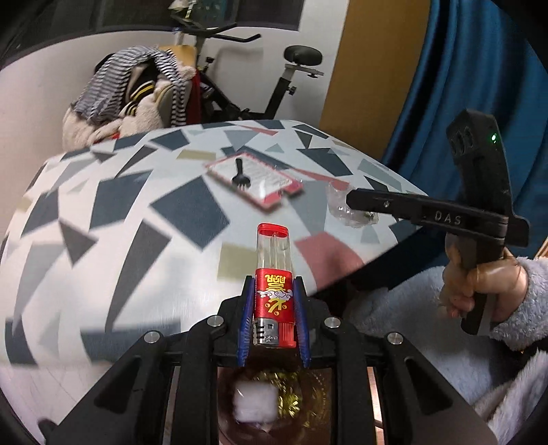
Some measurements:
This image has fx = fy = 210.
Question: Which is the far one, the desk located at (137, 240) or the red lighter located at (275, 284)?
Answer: the desk

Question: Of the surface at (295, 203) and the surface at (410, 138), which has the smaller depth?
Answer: the surface at (295, 203)

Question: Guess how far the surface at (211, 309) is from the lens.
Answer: around 18.7 centimeters

